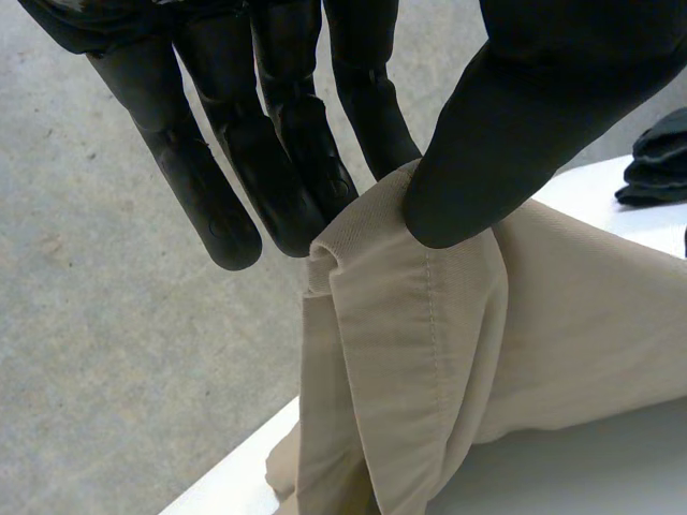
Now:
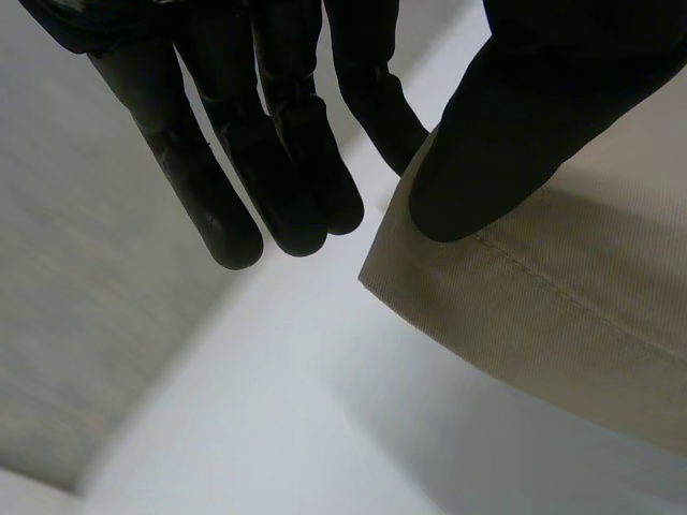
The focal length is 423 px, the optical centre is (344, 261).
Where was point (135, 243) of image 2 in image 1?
[174, 379]
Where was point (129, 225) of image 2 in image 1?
[173, 362]
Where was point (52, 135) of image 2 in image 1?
[136, 277]
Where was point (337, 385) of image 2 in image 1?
out of view
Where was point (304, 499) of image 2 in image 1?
out of view
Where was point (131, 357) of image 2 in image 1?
[134, 490]
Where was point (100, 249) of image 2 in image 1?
[142, 379]
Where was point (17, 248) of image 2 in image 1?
[75, 366]
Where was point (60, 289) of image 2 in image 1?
[96, 410]
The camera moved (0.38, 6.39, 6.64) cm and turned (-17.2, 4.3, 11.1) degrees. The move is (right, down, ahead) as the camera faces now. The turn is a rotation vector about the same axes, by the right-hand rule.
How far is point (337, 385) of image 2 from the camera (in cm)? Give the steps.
In image 1: out of view, so can't triangulate
Depth ≈ 33.1 cm
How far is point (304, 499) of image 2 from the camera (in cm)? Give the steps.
In image 1: out of view, so can't triangulate
Depth ≈ 28.0 cm
